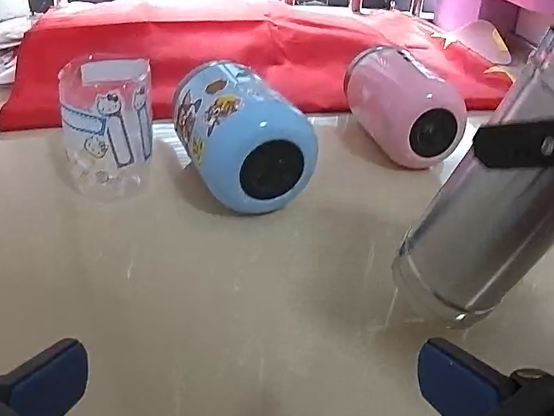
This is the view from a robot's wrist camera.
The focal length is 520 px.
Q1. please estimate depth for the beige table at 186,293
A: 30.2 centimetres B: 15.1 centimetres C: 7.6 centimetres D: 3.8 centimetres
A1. A

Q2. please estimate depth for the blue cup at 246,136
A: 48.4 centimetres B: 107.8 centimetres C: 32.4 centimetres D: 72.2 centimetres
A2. C

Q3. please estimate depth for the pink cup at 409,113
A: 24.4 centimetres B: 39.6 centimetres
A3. B

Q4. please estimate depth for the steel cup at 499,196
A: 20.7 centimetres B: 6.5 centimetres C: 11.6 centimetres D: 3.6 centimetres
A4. A

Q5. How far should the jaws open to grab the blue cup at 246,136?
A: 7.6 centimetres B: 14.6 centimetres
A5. A

